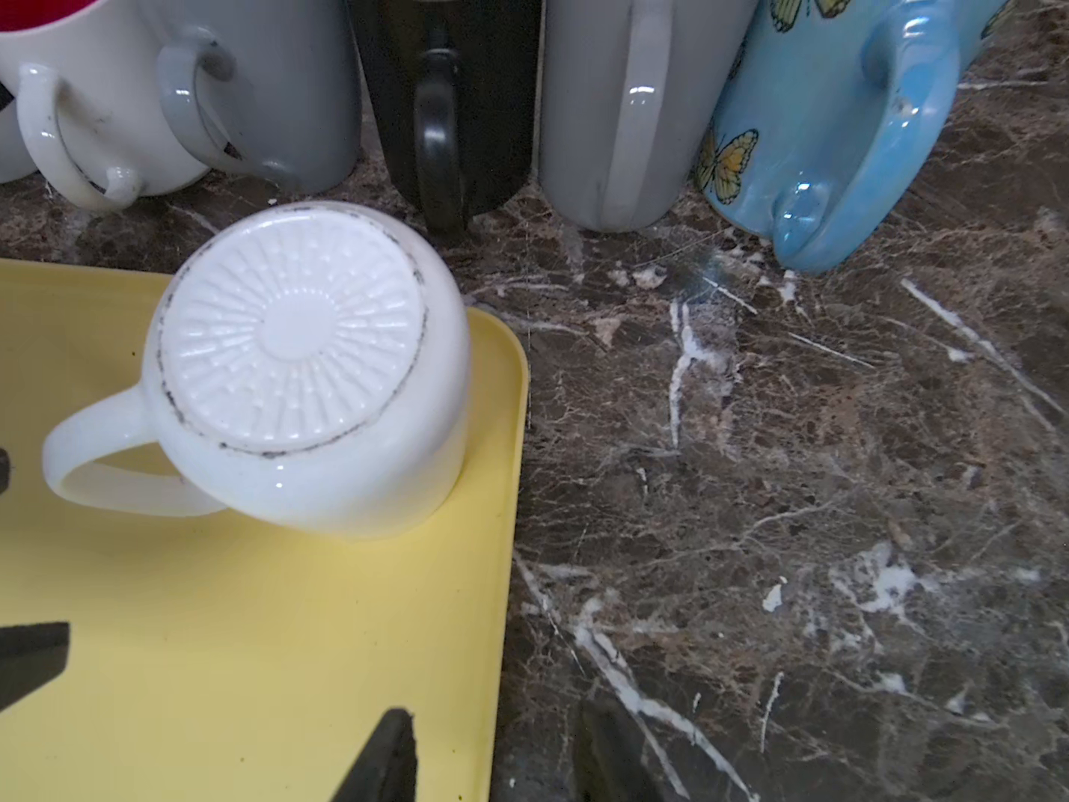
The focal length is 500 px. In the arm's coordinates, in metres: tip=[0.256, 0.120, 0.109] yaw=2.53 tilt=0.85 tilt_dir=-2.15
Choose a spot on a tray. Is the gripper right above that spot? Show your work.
Tray: at (155, 777)
Spot straight below the gripper: (500, 698)
Gap right in the image ≈ -0.124 m
Gap up in the image ≈ -0.023 m
Image right, in the arm's axes = (cos(yaw), sin(yaw)) = (cos(2.53), sin(2.53)) = (-0.819, 0.574)
Image up, in the arm's axes = (-sin(yaw), cos(yaw)) = (-0.574, -0.819)
Move = gap right * image right + gap up * image up = -0.124 * (-0.819, 0.574) + (-0.023) * (-0.574, -0.819) = (0.115, -0.052) m
Goal = tip + move = (0.256, 0.120) + (0.115, -0.052) = (0.371, 0.068) m
Length of the move = sqrt(0.115^2 + (-0.052)^2) = 0.126 m
Lined up (within 0.02 m)? 0.126 >= 0.02, so no
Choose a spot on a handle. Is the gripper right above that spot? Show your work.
Handle: at (110, 425)
Spot straight below the gripper: (500, 698)
Gap right in the image ≈ -0.104 m
Gap up in the image ≈ 0.069 m
Image right, in the arm's axes = (cos(yaw), sin(yaw)) = (cos(2.53), sin(2.53)) = (-0.819, 0.574)
Image up, in the arm's axes = (-sin(yaw), cos(yaw)) = (-0.574, -0.819)
Move = gap right * image right + gap up * image up = -0.104 * (-0.819, 0.574) + 0.069 * (-0.574, -0.819) = (0.046, -0.116) m
Goal = tip + move = (0.256, 0.120) + (0.046, -0.116) = (0.302, 0.004) m
Length of the move = sqrt(0.046^2 + (-0.116)^2) = 0.125 m
Lined up (within 0.02 m)? 0.125 >= 0.02, so no
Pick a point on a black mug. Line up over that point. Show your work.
Black mug: at (449, 54)
Spot straight below the gripper: (500, 698)
Gap right in the image ≈ -0.015 m
Gap up in the image ≈ 0.208 m
Image right, in the arm's axes = (cos(yaw), sin(yaw)) = (cos(2.53), sin(2.53)) = (-0.819, 0.574)
Image up, in the arm's axes = (-sin(yaw), cos(yaw)) = (-0.574, -0.819)
Move = gap right * image right + gap up * image up = -0.015 * (-0.819, 0.574) + 0.208 * (-0.574, -0.819) = (-0.107, -0.179) m
Goal = tip + move = (0.256, 0.120) + (-0.107, -0.179) = (0.149, -0.059) m
Length of the move = sqrt((-0.107)^2 + (-0.179)^2) = 0.209 m
Lined up before moving (within 0.02 m)? 0.209 >= 0.02, so no
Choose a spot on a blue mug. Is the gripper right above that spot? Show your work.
Blue mug: at (838, 95)
Spot straight below the gripper: (500, 698)
Gap right in the image ≈ 0.128 m
Gap up in the image ≈ 0.191 m
Image right, in the arm's axes = (cos(yaw), sin(yaw)) = (cos(2.53), sin(2.53)) = (-0.819, 0.574)
Image up, in the arm's axes = (-sin(yaw), cos(yaw)) = (-0.574, -0.819)
Move = gap right * image right + gap up * image up = 0.128 * (-0.819, 0.574) + 0.191 * (-0.574, -0.819) = (-0.214, -0.083) m
Goal = tip + move = (0.256, 0.120) + (-0.214, -0.083) = (0.042, 0.037) m
Length of the move = sqrt((-0.214)^2 + (-0.083)^2) = 0.230 m
Lined up (within 0.02 m)? 0.230 >= 0.02, so no
